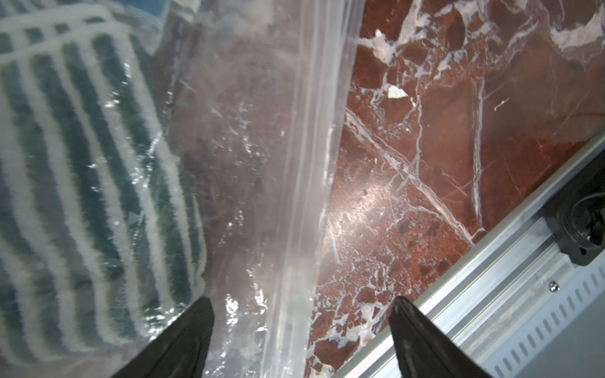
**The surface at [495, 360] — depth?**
8.1in

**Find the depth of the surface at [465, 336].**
7.8in

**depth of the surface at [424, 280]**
7.4in

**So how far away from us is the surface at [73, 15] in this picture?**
3.9in

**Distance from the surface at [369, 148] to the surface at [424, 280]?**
4.8in

